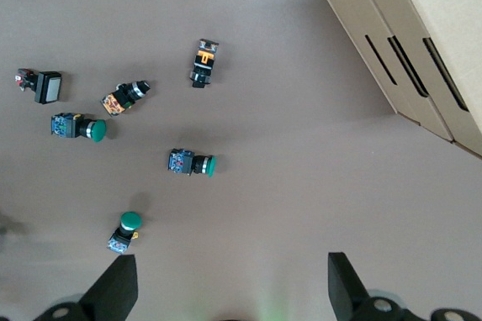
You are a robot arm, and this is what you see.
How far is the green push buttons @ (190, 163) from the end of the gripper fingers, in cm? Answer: ~41.2 cm
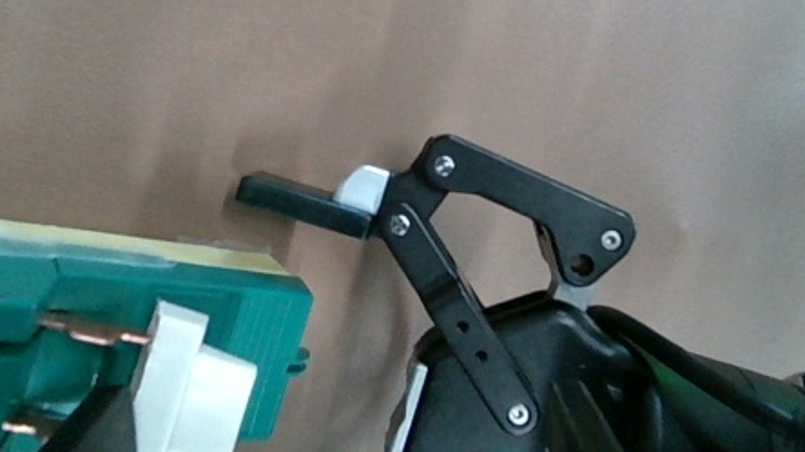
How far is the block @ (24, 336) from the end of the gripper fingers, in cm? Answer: ~7.0 cm
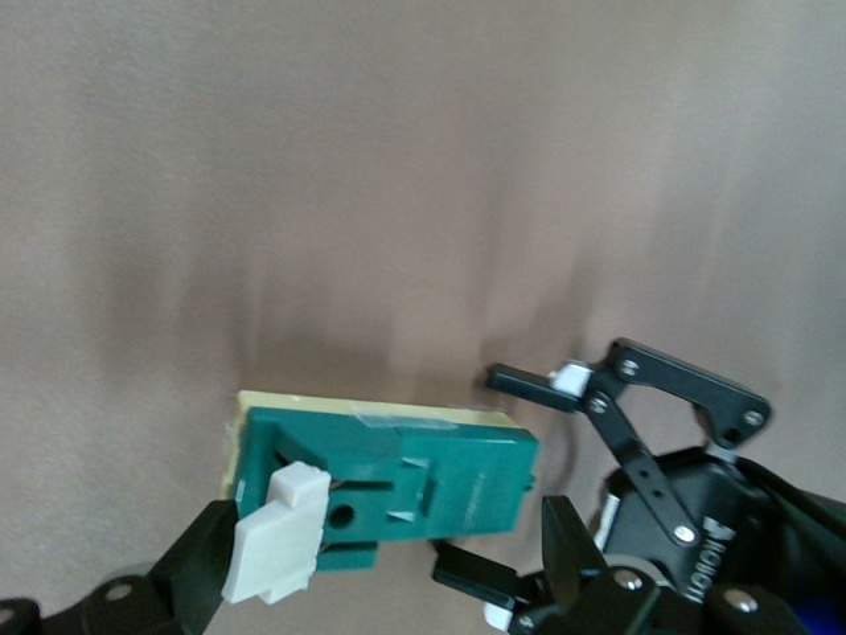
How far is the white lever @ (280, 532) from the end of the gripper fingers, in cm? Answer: ~3.8 cm
